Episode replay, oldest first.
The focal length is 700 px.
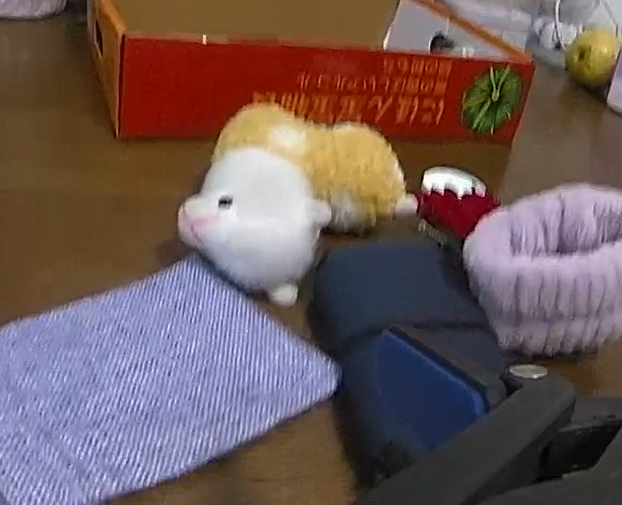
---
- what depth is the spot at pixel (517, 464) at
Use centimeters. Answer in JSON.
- {"estimate_cm": 8}
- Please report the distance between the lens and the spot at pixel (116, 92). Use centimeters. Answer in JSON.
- {"estimate_cm": 42}
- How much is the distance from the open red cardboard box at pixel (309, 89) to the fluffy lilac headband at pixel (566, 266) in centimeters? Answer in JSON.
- {"estimate_cm": 24}
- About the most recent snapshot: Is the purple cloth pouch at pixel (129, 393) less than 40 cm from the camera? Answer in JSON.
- {"estimate": true}
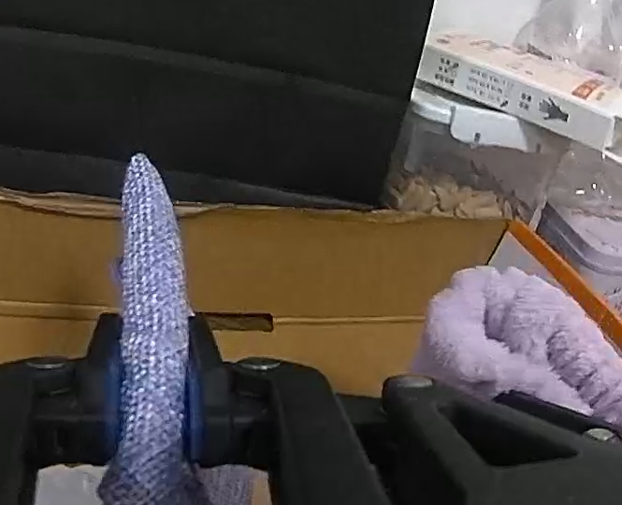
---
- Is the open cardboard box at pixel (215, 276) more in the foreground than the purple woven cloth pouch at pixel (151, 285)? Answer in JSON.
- {"estimate": false}
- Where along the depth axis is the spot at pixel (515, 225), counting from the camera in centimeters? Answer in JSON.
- {"estimate_cm": 38}
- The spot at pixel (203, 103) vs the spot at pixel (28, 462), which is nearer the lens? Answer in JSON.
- {"estimate": "spot at pixel (28, 462)"}
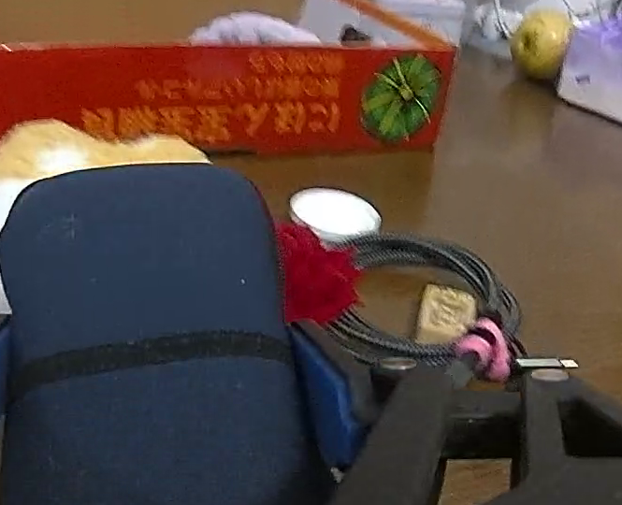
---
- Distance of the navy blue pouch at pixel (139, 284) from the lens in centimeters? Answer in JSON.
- {"estimate_cm": 14}
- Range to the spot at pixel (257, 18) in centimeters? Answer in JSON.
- {"estimate_cm": 41}
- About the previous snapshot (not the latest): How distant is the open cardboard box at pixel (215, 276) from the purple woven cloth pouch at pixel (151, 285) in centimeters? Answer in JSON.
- {"estimate_cm": 20}
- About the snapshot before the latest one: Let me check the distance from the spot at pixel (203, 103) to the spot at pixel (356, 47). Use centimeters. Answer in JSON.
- {"estimate_cm": 8}
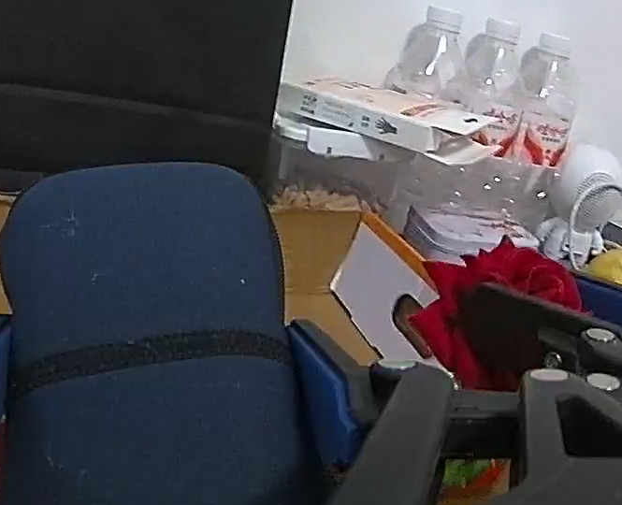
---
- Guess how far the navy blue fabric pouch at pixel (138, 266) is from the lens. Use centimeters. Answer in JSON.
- {"estimate_cm": 14}
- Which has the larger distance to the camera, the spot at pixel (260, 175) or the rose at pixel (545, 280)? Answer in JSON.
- {"estimate": "spot at pixel (260, 175)"}
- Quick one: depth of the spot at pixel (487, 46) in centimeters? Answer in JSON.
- {"estimate_cm": 61}
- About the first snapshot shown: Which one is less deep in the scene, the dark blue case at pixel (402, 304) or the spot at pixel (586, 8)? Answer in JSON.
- {"estimate": "dark blue case at pixel (402, 304)"}
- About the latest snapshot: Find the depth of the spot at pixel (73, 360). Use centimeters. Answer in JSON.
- {"estimate_cm": 13}
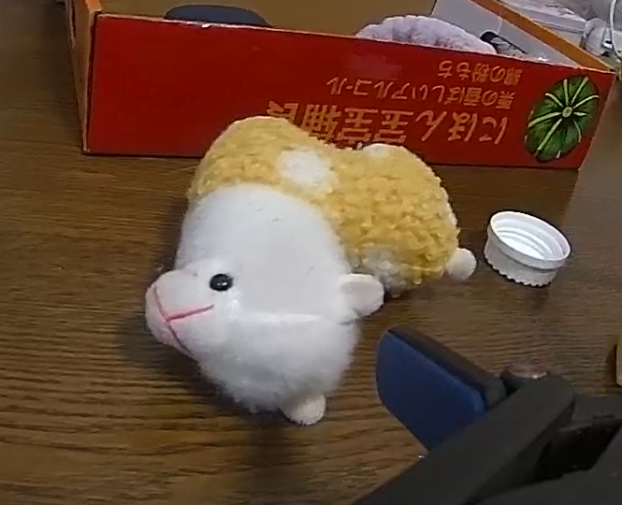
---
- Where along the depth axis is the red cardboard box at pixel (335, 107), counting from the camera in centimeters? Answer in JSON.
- {"estimate_cm": 35}
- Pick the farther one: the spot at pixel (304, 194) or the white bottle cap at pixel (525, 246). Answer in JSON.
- {"estimate": "white bottle cap at pixel (525, 246)"}
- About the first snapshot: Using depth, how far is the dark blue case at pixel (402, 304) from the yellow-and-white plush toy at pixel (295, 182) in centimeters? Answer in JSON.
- {"estimate_cm": 8}
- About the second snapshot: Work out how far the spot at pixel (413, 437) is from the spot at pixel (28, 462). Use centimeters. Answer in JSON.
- {"estimate_cm": 5}
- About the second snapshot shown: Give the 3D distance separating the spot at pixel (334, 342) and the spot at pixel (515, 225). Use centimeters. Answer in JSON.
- {"estimate_cm": 12}
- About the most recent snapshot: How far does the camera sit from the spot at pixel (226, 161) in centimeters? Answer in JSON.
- {"estimate_cm": 24}
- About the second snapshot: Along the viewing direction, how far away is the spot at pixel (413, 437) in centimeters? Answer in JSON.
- {"estimate_cm": 9}
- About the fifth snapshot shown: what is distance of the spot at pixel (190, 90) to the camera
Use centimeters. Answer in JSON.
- {"estimate_cm": 32}
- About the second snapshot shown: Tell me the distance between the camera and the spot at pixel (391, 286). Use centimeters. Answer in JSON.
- {"estimate_cm": 38}
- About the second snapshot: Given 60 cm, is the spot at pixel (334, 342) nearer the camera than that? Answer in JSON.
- {"estimate": true}
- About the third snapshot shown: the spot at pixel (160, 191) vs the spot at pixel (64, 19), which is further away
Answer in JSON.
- {"estimate": "spot at pixel (64, 19)"}
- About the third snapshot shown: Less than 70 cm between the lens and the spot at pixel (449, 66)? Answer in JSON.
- {"estimate": true}
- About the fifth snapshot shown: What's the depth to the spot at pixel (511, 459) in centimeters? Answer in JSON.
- {"estimate_cm": 8}
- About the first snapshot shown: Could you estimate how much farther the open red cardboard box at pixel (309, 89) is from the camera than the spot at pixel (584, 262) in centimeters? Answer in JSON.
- {"estimate_cm": 18}
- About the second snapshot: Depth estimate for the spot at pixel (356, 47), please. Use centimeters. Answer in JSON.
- {"estimate_cm": 33}
